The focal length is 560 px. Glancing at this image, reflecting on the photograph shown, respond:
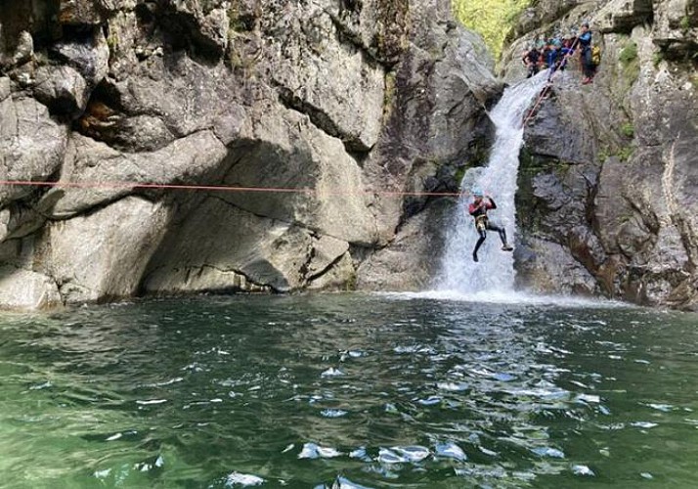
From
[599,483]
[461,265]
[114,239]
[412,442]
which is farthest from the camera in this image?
[461,265]

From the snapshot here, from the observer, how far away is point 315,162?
58.0ft

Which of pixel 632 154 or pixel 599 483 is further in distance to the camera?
pixel 632 154

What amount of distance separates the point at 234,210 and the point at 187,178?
251cm

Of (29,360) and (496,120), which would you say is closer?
(29,360)

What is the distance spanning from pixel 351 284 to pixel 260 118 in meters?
6.57

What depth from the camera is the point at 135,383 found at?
6.87 meters

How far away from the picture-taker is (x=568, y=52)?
882 inches

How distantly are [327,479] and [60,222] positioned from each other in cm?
1095

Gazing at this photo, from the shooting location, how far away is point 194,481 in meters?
4.32

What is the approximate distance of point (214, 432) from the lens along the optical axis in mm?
5297

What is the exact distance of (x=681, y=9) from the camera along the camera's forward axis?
17.7m

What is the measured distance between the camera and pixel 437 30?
74.3ft

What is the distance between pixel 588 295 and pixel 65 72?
15.9m

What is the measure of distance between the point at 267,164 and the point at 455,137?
8.10 m

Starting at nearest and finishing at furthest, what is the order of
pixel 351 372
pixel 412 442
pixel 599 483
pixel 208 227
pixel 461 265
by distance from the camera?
pixel 599 483, pixel 412 442, pixel 351 372, pixel 208 227, pixel 461 265

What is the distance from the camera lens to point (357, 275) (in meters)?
19.7

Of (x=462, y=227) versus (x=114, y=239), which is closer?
(x=114, y=239)

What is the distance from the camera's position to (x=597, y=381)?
23.8 ft

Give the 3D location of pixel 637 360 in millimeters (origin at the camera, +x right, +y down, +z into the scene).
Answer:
(4389, 1760, 8523)

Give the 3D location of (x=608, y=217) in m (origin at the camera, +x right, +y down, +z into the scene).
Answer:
(8.41, -0.87, 18.19)

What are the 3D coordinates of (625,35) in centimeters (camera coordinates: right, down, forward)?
(1030, -778, 2092)

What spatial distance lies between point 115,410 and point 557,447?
441 cm
